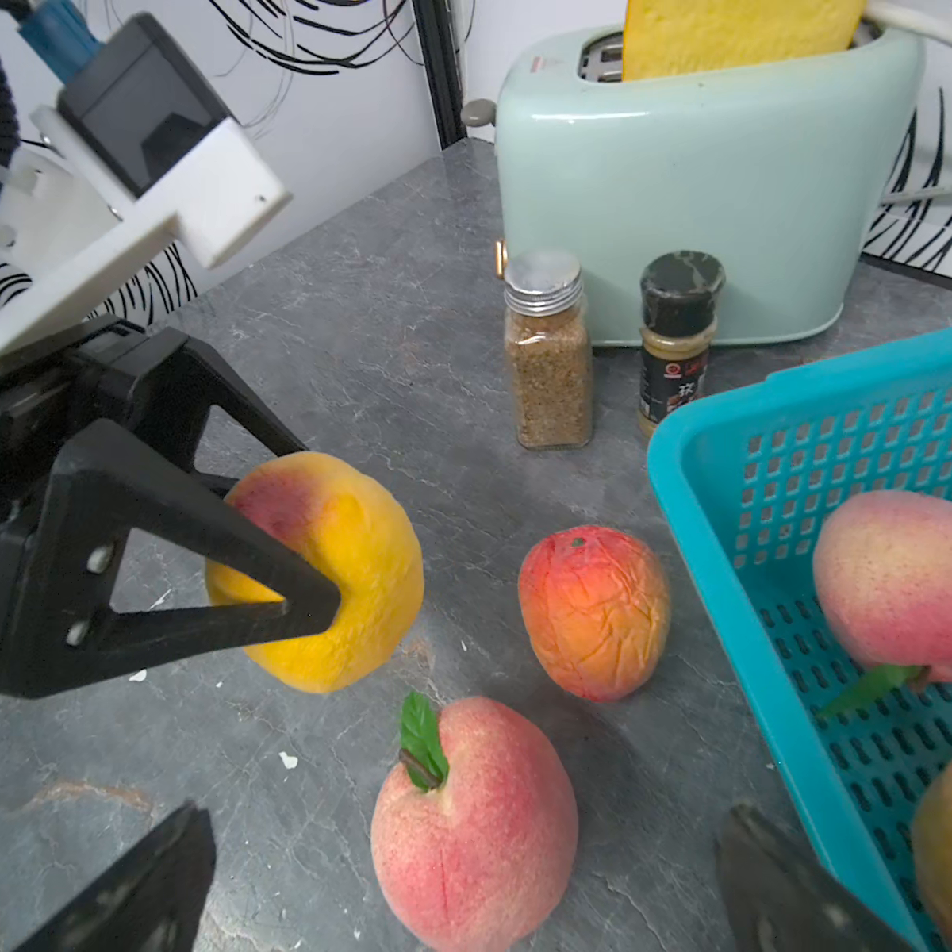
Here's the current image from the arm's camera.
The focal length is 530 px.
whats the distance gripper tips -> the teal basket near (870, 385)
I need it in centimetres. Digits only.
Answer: 22.7
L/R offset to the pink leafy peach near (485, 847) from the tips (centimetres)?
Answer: right: 0.6
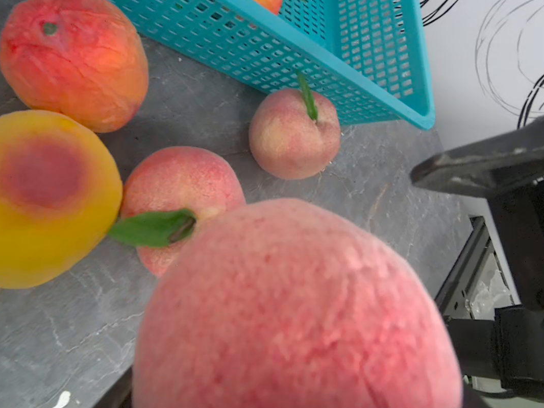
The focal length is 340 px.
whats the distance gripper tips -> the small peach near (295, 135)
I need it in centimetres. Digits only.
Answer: 18.8
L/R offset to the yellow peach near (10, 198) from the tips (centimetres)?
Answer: left: 10.7
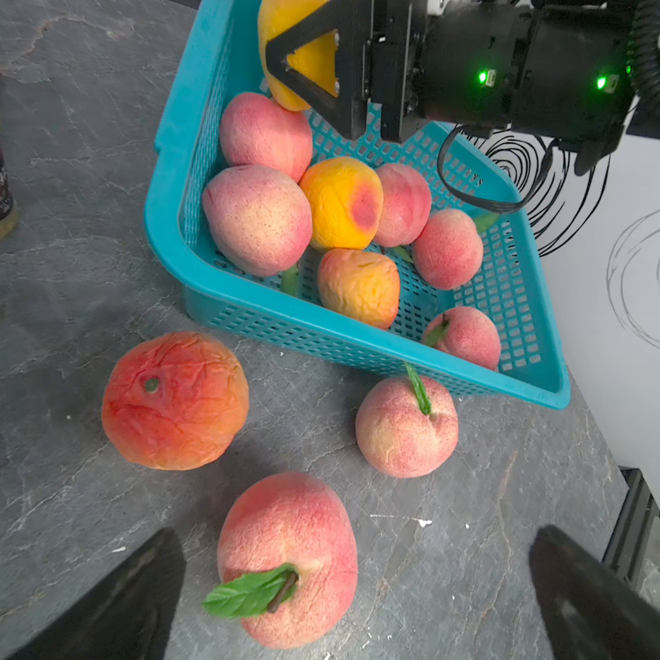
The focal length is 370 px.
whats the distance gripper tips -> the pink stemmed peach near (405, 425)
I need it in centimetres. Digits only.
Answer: 16.7
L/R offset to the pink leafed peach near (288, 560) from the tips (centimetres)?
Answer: left: 3.3
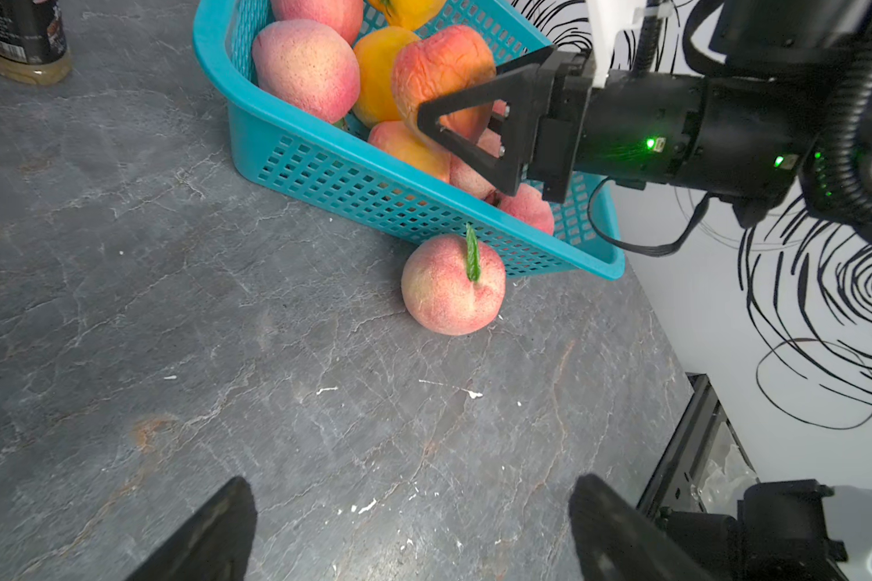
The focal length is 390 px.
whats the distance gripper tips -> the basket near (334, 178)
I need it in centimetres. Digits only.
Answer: 19.7
